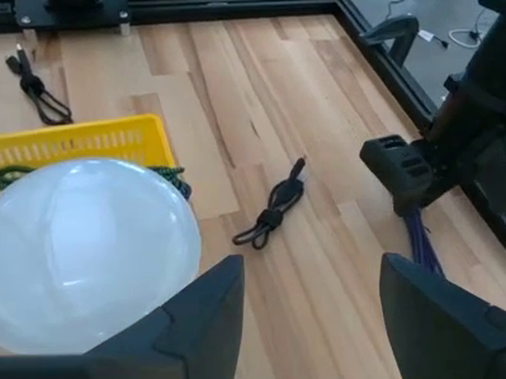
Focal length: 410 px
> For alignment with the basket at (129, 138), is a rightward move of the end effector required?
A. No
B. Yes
A. No
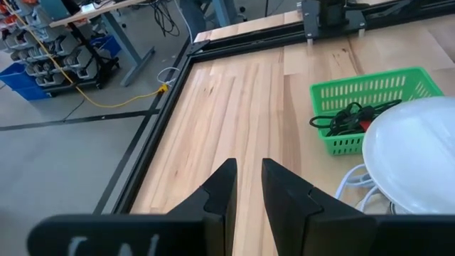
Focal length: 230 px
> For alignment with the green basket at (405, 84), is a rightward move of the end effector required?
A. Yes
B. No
A. Yes
